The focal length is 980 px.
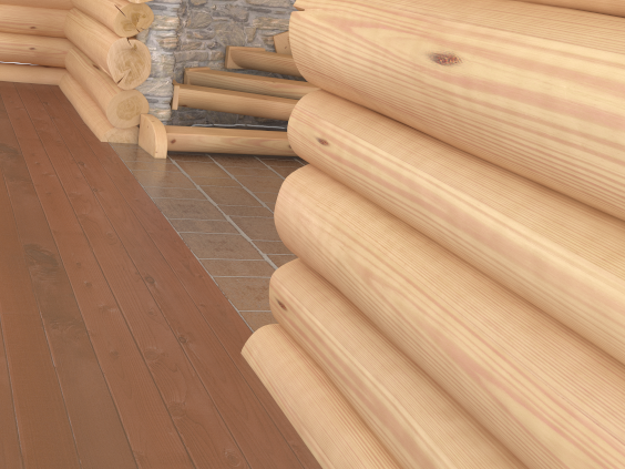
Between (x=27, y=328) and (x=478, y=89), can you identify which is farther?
(x=27, y=328)

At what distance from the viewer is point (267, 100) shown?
8841mm

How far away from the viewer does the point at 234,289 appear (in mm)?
5116

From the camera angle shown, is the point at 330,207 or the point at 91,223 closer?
the point at 330,207

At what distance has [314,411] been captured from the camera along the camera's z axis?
3.61m

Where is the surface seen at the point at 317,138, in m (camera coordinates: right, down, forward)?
(0.02, -0.37, 3.81)

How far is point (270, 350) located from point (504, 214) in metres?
1.73

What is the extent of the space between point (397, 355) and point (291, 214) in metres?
0.89

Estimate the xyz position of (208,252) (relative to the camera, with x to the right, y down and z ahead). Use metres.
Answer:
(-0.60, 0.10, 5.70)

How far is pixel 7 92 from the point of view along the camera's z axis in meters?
10.1

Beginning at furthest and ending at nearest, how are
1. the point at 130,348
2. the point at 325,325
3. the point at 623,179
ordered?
the point at 130,348, the point at 325,325, the point at 623,179

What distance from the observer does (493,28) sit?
2.72 meters

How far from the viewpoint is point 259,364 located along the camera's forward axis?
162 inches

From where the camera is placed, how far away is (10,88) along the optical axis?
34.2 feet

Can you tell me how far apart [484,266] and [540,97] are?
1.75 ft

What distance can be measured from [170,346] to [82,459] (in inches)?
42.8

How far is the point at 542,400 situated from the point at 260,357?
6.38 feet

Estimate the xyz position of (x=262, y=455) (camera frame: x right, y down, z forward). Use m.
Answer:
(-0.18, 0.78, 3.44)

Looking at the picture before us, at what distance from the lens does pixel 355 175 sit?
3479 mm

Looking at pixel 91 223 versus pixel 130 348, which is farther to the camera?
pixel 91 223

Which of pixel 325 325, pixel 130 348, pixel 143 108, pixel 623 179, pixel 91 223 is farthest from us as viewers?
pixel 143 108

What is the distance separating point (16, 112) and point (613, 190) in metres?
7.78

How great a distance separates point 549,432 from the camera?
7.54ft
